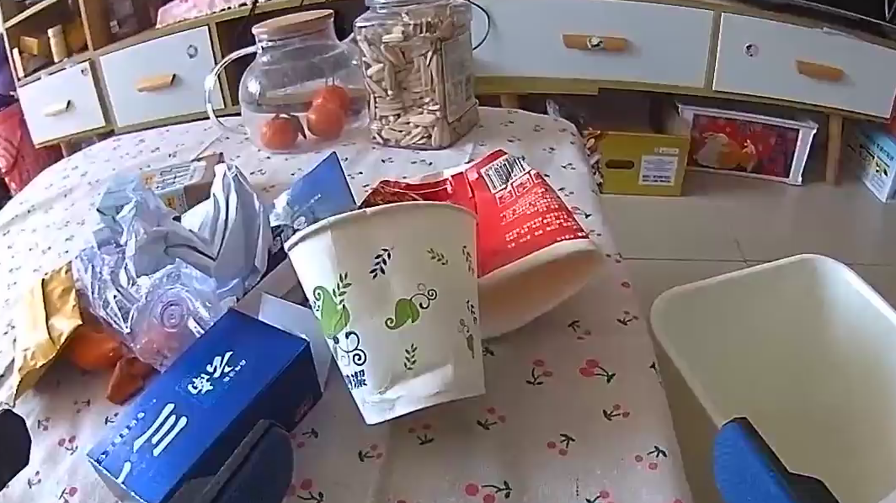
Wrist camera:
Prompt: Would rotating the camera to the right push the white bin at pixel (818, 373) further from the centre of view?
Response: No

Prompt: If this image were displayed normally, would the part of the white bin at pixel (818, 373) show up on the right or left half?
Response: Right

